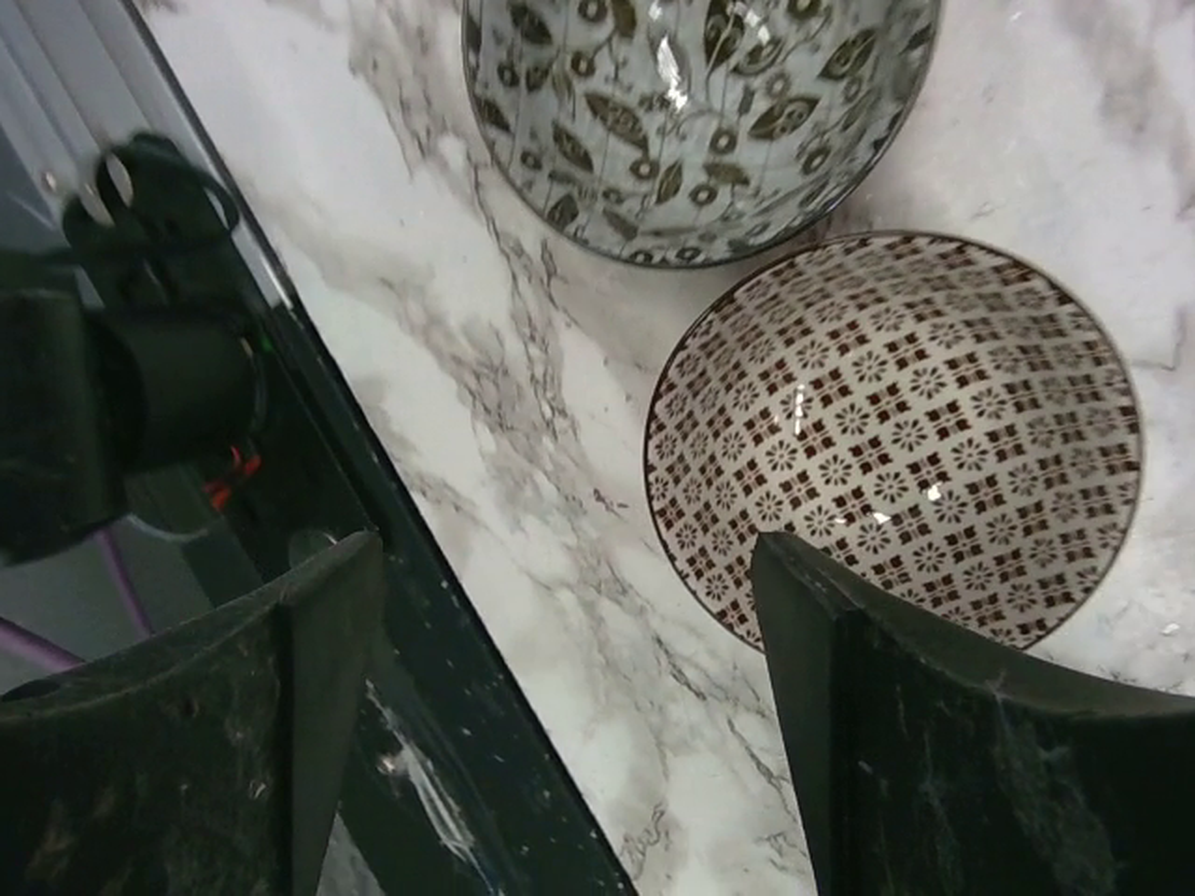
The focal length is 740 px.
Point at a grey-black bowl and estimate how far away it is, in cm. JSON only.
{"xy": [701, 112], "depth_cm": 22.1}
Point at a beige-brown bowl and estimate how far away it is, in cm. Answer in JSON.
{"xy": [897, 439], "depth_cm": 22.3}
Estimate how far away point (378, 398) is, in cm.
29.3
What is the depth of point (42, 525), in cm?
19.9
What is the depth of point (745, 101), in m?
0.22
